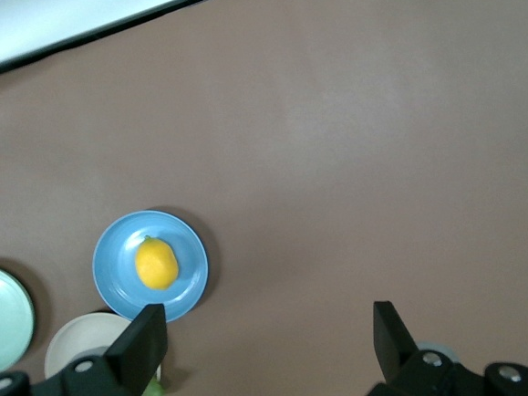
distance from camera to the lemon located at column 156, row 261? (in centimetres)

Looks like 56 centimetres.

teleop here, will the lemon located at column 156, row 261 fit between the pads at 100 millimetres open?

Yes

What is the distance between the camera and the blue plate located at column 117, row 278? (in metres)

0.62 metres, roughly.

